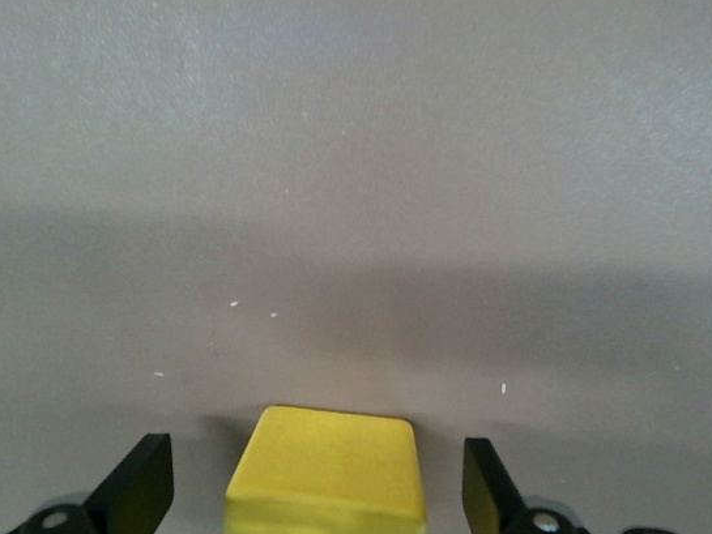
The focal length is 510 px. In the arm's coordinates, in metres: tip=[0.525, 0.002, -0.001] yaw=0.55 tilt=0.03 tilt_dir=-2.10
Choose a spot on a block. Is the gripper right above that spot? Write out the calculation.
Block: pixel (327, 486)
Going straight down, the gripper lands at: (322, 451)
Gap right in the picture ≈ 0.005 m
Gap up in the picture ≈ 0.012 m, ignoring height (the point only appears below the landing spot because of the viewpoint)
Picture right, in the arm's axes = (cos(yaw), sin(yaw)) = (cos(0.55), sin(0.55)) = (0.853, 0.523)
Picture up, in the arm's axes = (-sin(yaw), cos(yaw)) = (-0.523, 0.853)
Move = gap right × picture right + gap up × picture up = 0.005 × (0.853, 0.523) + 0.012 × (-0.523, 0.853) = (-0.002, 0.013) m
Target = tip + move = (0.525, 0.002) + (-0.002, 0.013) = (0.523, 0.015) m
Distance to move = √((-0.002)² + 0.013²) = 0.013 m
Lined up (within 0.02 m)? 0.013 < 0.02, so yes
